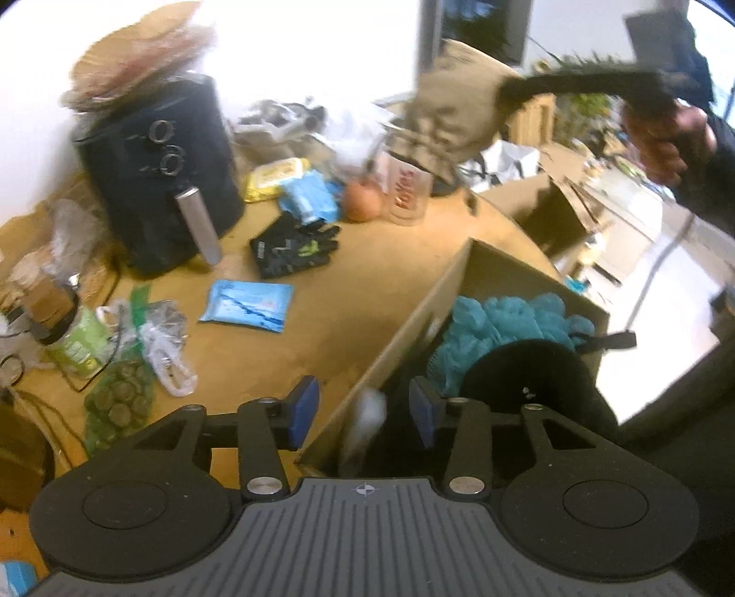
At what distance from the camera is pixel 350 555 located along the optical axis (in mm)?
40

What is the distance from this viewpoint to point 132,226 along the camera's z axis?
1.317 feet

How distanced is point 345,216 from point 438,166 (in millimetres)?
329

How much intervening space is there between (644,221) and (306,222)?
63.37 inches

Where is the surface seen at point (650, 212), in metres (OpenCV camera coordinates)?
(1.472, -0.472, 1.256)

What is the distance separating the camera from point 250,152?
2.000 ft

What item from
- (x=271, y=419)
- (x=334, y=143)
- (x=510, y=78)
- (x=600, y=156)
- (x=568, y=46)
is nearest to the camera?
(x=271, y=419)

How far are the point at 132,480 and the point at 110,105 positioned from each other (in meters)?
0.446

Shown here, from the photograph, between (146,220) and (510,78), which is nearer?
(510,78)

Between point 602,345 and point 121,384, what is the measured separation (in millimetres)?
483

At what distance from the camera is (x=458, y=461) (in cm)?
6.5

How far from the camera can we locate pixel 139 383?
349 mm

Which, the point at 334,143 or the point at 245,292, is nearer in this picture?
the point at 245,292

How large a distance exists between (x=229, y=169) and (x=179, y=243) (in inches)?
5.59

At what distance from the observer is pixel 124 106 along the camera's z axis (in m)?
0.300

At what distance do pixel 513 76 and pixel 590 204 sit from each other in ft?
2.091

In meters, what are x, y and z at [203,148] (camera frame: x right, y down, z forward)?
(-0.232, -0.224, 0.416)

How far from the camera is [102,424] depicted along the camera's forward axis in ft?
0.984

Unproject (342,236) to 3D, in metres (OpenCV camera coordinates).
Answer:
(-0.036, -0.109, 0.547)

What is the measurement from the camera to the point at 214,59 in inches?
23.85

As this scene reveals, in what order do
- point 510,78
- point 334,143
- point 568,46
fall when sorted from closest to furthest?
point 510,78 < point 334,143 < point 568,46

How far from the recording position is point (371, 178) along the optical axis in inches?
21.73

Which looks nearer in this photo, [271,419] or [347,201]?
[271,419]
